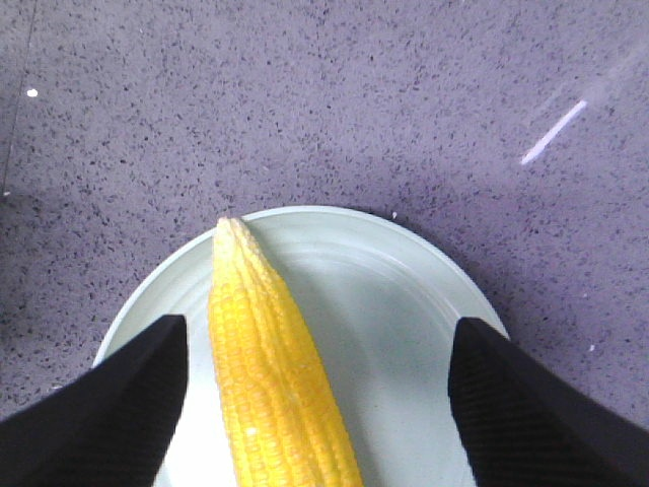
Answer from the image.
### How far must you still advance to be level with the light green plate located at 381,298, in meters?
0.113 meters

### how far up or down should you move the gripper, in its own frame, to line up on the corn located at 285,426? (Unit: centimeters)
7.0 centimeters down

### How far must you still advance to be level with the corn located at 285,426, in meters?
0.053 meters

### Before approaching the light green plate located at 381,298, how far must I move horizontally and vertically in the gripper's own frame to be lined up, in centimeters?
2.9 centimeters to the right, then 4.8 centimeters down

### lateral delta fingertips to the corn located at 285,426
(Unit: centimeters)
1.5 centimeters to the left

